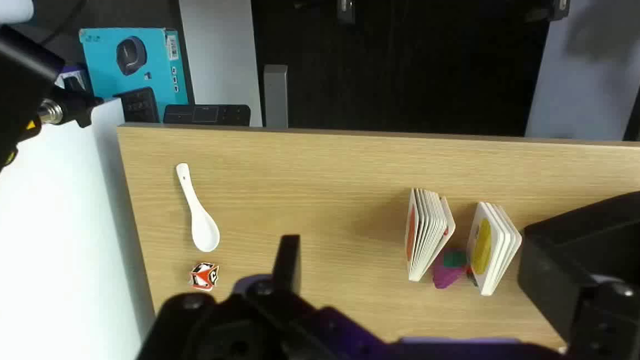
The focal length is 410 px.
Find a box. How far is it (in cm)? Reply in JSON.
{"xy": [132, 54], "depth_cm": 73.2}
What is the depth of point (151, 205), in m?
0.647
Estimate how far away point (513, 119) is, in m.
1.338
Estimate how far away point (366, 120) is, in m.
1.402
